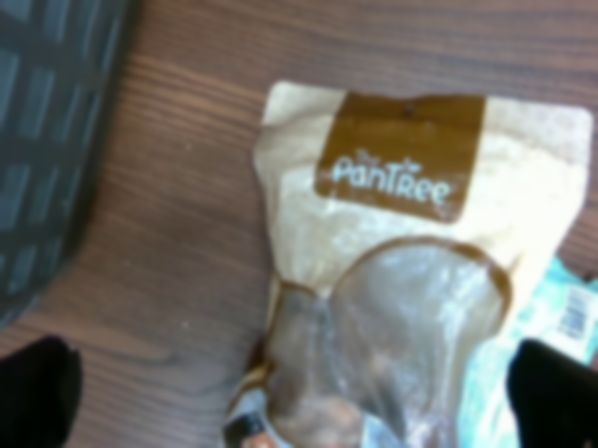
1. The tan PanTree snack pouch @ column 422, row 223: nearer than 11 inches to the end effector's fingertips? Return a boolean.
true
